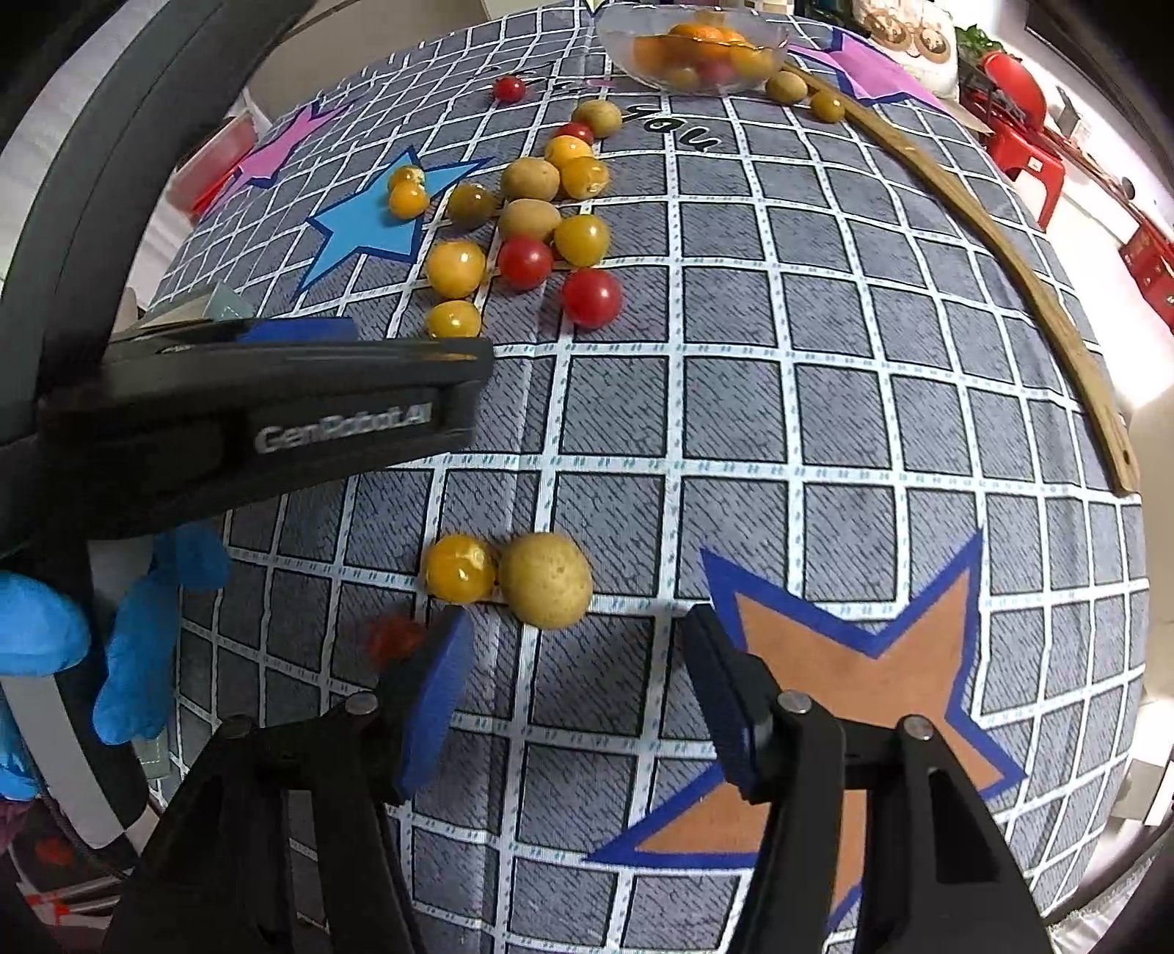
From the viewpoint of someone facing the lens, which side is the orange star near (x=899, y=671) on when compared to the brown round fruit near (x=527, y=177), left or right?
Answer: Left
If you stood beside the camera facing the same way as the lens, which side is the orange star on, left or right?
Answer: Right
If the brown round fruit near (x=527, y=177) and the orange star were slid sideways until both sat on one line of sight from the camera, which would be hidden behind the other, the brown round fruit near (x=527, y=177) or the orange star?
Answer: The brown round fruit
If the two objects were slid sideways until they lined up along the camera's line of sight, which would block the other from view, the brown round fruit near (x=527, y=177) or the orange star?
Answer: The orange star
